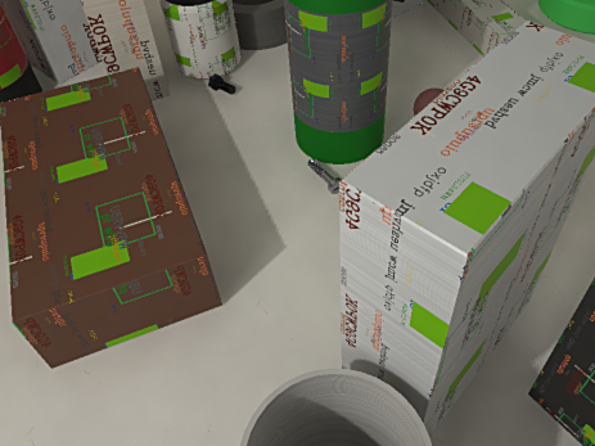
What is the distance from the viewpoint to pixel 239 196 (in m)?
0.512

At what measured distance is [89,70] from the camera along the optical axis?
657mm

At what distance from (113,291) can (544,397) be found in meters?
0.289

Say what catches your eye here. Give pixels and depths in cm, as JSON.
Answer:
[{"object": "jar", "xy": [199, 19], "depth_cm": 56.9}]

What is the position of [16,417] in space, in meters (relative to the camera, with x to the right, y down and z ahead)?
(-0.191, 0.131, 0.393)

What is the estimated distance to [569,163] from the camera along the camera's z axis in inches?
10.22

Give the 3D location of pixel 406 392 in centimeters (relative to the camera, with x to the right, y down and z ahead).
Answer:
(5.8, 9.0, 30.0)

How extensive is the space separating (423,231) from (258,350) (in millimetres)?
239

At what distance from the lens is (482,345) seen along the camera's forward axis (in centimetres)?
34.0

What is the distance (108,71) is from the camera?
569 mm

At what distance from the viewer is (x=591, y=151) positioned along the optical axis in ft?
0.958

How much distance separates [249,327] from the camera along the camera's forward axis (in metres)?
0.425

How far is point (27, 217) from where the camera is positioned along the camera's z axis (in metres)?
0.421

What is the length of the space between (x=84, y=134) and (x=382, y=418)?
1.104 feet

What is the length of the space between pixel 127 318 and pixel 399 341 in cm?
21.6
